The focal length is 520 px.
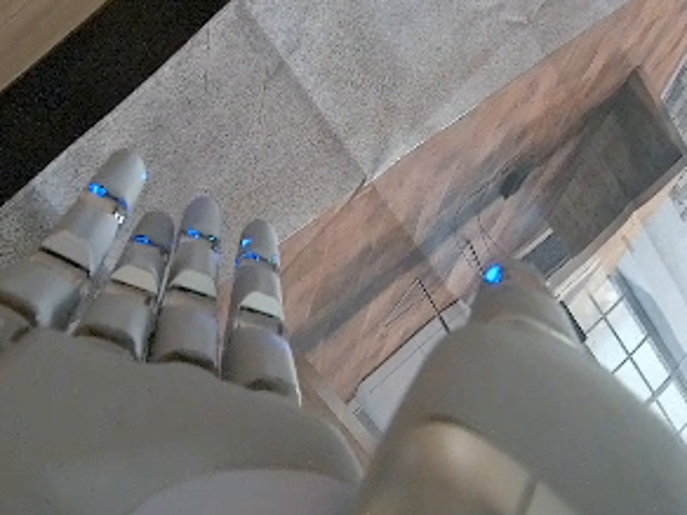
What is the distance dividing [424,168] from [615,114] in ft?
0.735

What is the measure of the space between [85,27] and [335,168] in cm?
25.1

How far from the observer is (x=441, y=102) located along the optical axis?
0.514 metres

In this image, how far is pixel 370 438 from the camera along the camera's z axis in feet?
1.778

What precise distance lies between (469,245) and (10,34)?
43.8 centimetres

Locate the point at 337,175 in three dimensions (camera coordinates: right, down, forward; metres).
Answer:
(-0.009, -0.072, 0.489)

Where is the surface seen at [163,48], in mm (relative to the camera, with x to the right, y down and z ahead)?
(-163, -174, 446)

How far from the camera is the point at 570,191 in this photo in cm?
57.7

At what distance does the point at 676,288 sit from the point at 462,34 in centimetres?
37.2

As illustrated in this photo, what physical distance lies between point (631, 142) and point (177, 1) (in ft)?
1.597

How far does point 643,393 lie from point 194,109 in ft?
1.890

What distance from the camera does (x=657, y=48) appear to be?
1.931 ft

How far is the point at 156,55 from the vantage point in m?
0.445

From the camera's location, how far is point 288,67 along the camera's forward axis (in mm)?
459

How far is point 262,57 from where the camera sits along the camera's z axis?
17.72 inches

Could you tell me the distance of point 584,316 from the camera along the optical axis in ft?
1.986

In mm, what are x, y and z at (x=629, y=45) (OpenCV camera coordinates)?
(293, -205, 576)

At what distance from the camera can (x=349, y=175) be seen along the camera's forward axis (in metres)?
0.493
